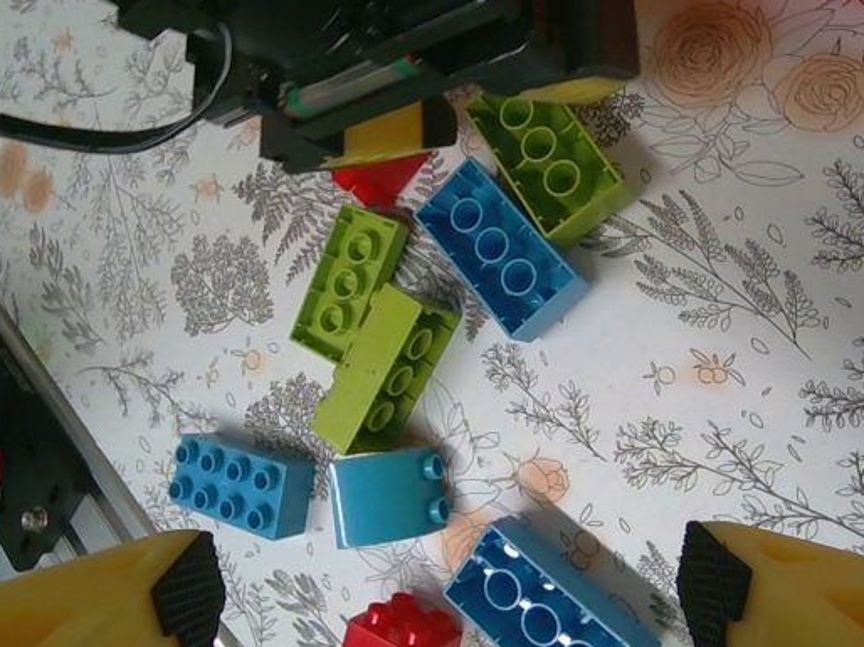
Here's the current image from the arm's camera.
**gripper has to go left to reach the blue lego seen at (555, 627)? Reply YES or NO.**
NO.

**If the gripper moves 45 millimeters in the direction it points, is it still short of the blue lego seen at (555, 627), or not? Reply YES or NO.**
YES.

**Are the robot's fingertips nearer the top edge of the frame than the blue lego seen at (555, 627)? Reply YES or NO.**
YES.

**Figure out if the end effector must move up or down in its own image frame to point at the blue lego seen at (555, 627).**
down

